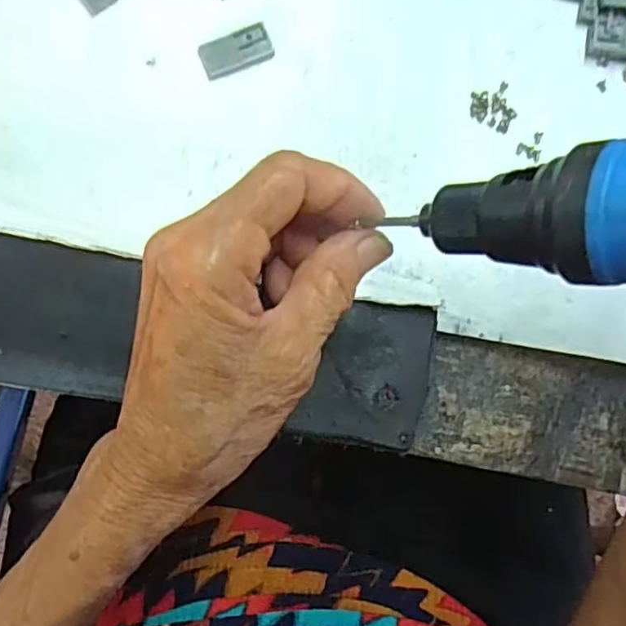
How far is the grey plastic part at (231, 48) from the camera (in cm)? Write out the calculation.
Endpoints: (202, 65), (269, 38)
Actual size ≈ 2.8 cm
Size in the image = √((269 − 202)² + (65 − 38)²) = 72 px
Focal length ≈ 640 px
Depth = focal length × actual size ÷ size in the image = 640 × 2.8 ÷ 72 = 24.9 cm
